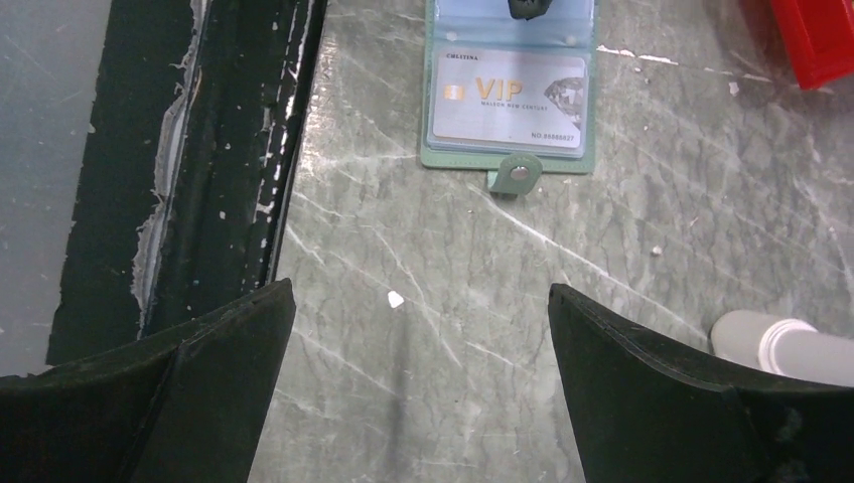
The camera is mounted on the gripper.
what's the forward distance to the red bin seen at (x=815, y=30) from the fingertips along the gripper's pointing direction
Roughly is fine.
Answer: 0.15 metres in the pointing direction.
gripper to the card holder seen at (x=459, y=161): go left or go right?
Answer: Should be right.
What's the forward offset of the card holder from the fingertips along the tool axis? Roughly is fine.
Answer: Around 0.12 metres forward.
